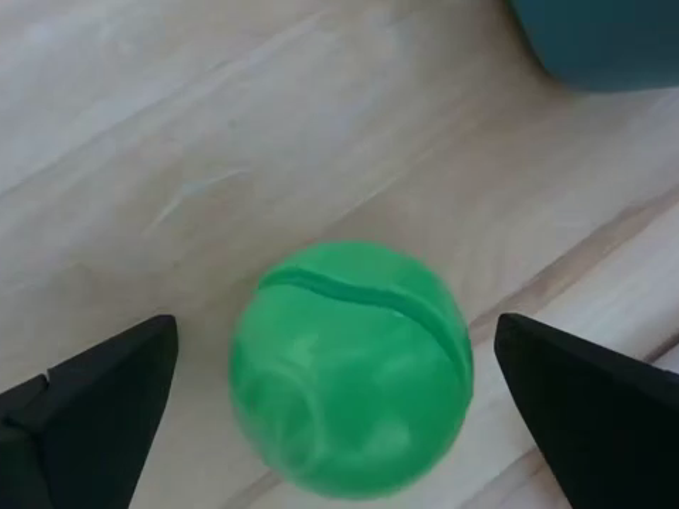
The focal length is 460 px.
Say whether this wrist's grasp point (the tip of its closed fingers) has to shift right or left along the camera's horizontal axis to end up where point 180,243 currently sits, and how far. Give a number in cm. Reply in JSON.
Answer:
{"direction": "left", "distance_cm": 3.8}

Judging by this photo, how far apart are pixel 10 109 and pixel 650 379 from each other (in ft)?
0.424

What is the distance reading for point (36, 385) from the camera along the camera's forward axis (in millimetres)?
67

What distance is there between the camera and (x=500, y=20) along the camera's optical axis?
129 millimetres

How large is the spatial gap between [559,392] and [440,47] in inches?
3.50

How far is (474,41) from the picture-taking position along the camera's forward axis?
0.417 feet

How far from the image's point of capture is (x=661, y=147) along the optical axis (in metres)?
0.153

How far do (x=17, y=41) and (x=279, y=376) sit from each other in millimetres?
88

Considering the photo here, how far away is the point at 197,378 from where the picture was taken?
0.108 meters

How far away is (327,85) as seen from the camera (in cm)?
11.4

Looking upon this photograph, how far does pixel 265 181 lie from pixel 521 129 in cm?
7.5

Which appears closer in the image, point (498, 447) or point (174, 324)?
point (174, 324)

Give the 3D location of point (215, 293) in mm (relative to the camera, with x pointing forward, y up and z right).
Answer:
(108, -9, -30)

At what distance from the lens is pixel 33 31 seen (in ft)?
0.297

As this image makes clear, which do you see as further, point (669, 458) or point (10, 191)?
point (10, 191)

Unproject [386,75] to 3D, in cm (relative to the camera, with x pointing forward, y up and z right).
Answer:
(11.9, 4.6, 1.2)

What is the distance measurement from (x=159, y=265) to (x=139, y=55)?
4.7 centimetres

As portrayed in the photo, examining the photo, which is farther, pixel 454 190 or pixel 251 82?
pixel 454 190

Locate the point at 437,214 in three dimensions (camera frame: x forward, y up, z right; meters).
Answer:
(0.127, 0.011, 0.026)

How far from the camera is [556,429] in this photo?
0.297 ft

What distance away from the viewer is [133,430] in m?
0.082

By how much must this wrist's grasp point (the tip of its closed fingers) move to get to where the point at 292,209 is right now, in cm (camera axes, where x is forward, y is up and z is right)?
(0.3, 3.1, -1.2)

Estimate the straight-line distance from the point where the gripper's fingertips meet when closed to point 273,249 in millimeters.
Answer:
27

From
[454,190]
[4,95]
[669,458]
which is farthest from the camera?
[454,190]

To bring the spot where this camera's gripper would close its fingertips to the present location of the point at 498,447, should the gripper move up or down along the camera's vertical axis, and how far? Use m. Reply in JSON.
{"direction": "down", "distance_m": 0.038}

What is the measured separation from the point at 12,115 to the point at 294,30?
6.6 centimetres

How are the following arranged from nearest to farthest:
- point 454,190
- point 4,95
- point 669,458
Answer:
1. point 669,458
2. point 4,95
3. point 454,190
